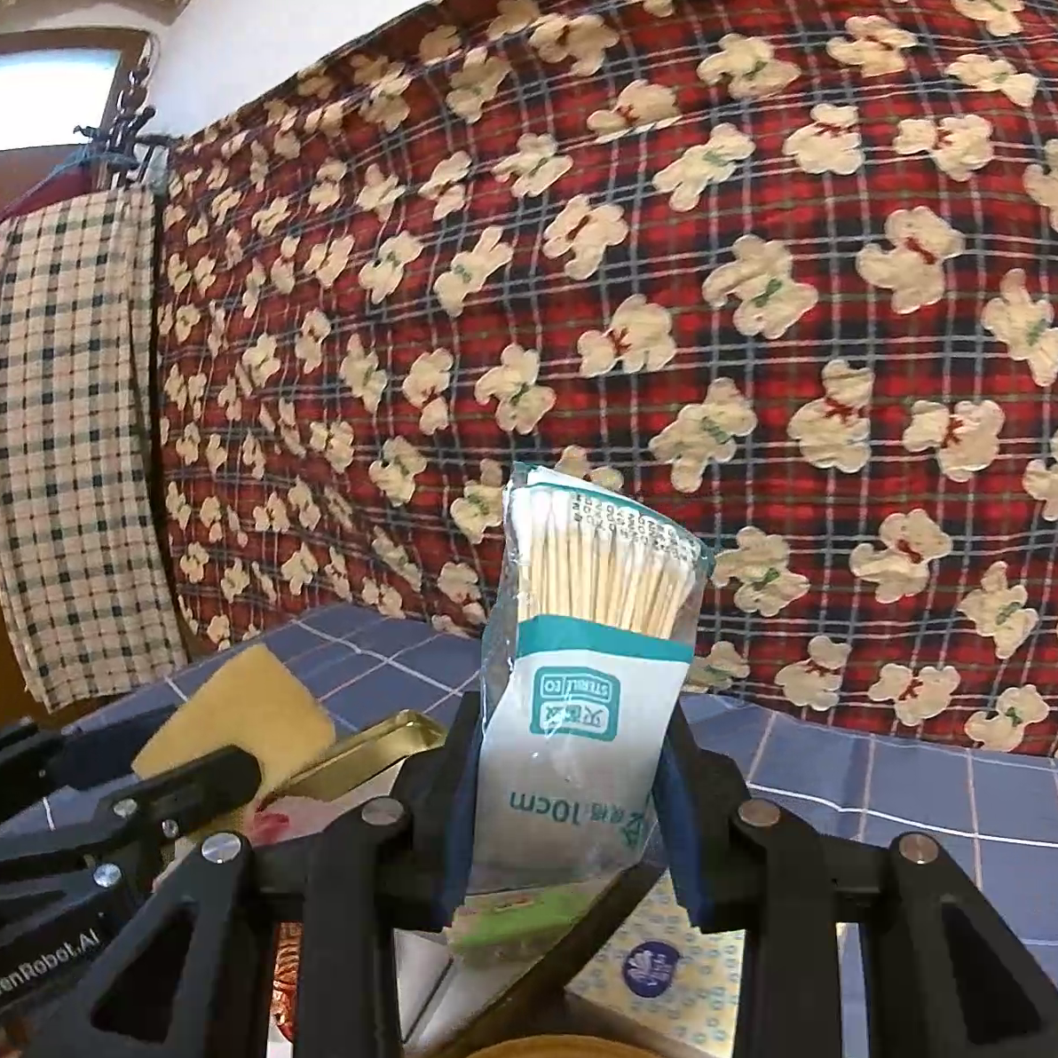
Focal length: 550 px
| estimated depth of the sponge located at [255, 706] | 14.1 centimeters |
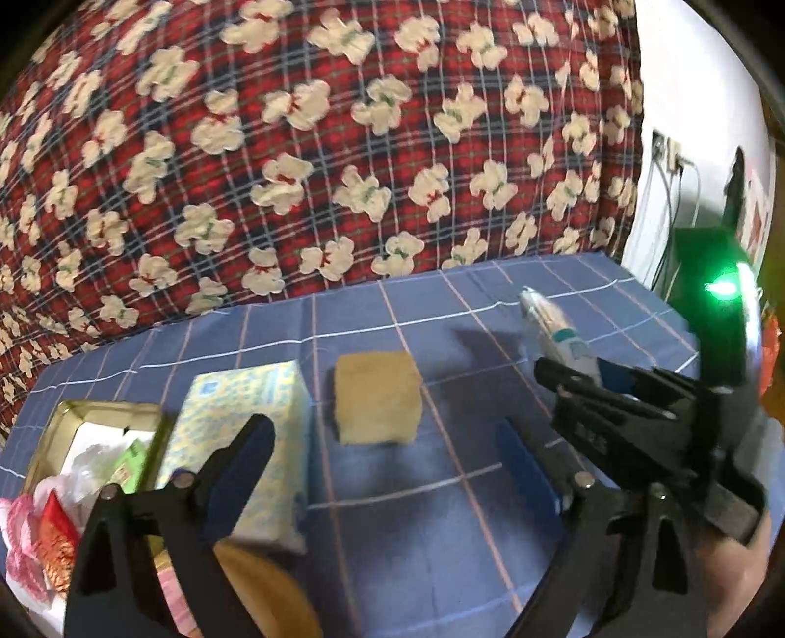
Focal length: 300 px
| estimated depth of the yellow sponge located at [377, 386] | 20.5 centimeters |
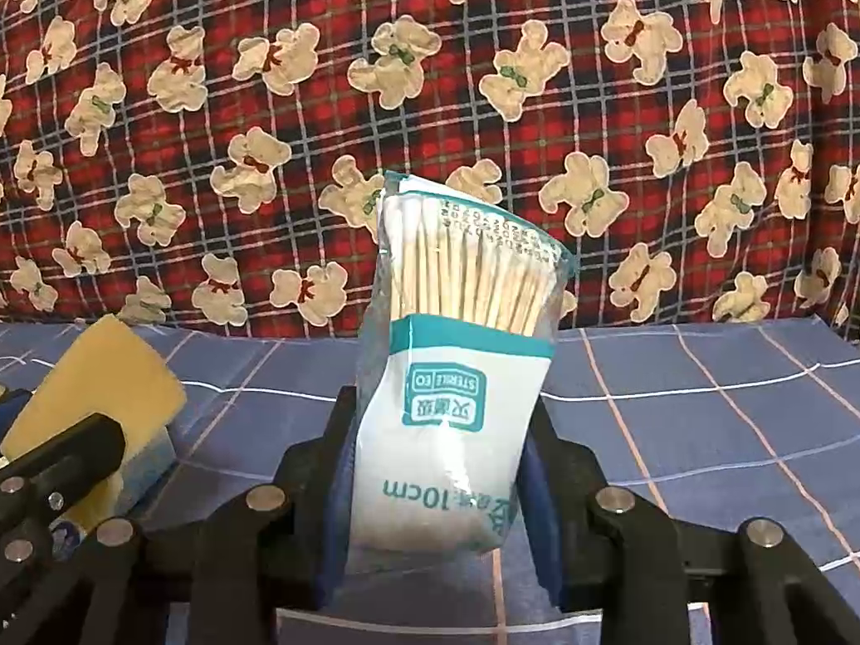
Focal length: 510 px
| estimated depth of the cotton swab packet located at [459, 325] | 10.9 centimeters |
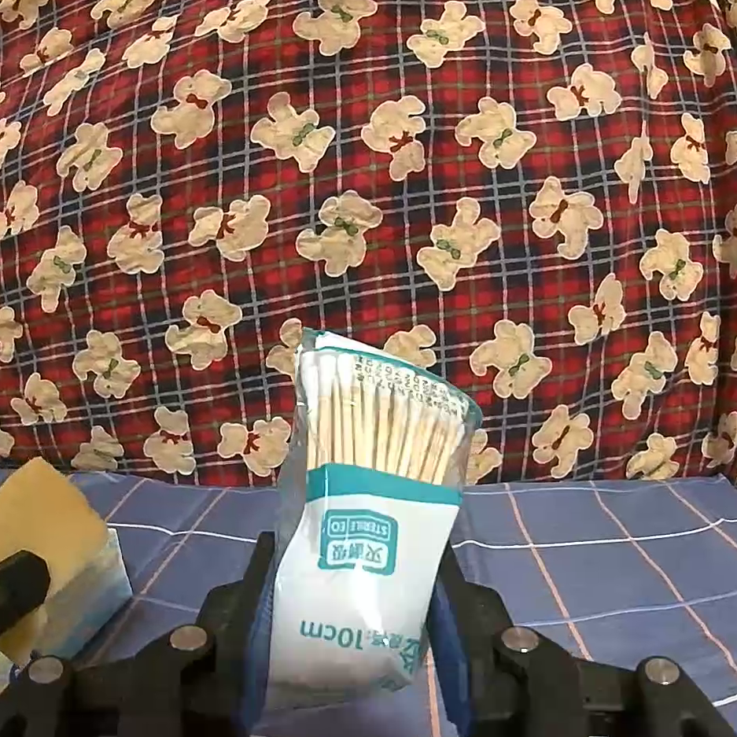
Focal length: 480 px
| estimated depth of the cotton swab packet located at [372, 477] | 10.9 centimeters |
